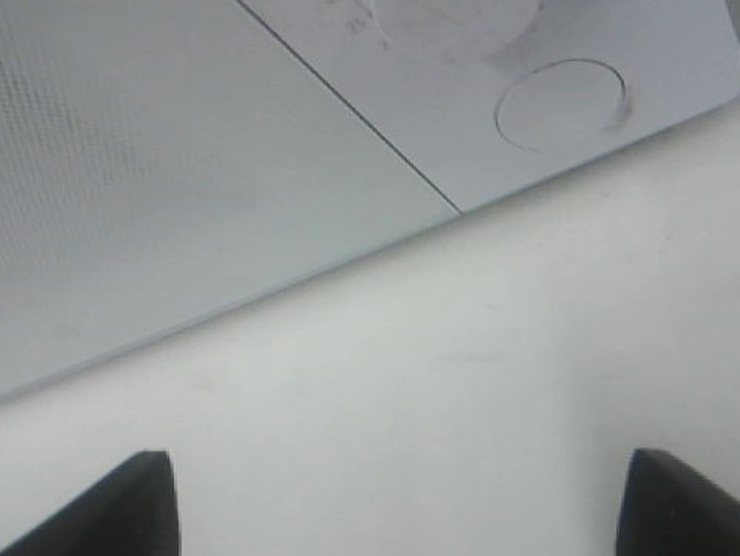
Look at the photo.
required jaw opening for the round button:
4 cm.
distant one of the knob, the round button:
The round button.
